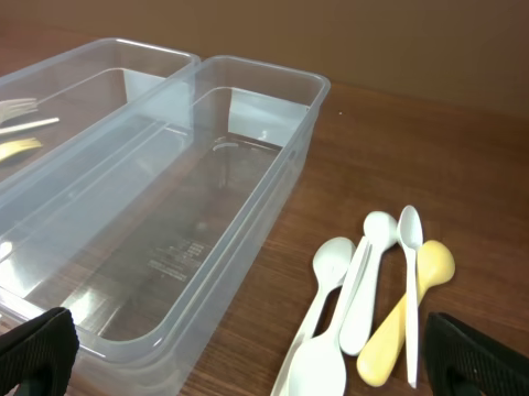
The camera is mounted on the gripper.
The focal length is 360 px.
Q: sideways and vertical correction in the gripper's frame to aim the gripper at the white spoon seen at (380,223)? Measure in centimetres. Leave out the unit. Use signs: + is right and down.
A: [11.8, 8.5]
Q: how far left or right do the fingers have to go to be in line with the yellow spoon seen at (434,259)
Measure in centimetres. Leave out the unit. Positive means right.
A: 15.3
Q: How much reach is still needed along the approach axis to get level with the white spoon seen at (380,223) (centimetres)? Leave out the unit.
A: 21.3
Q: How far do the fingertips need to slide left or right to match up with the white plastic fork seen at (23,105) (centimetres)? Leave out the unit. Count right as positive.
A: -21.7
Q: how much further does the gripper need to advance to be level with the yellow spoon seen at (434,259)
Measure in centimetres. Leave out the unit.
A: 17.6
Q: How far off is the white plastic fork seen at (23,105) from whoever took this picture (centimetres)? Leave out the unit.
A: 33.8
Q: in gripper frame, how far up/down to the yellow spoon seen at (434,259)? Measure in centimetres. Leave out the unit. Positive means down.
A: 9.8
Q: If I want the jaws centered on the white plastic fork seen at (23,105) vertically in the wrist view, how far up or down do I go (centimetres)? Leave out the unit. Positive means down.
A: -1.1
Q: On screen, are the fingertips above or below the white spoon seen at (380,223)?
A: below
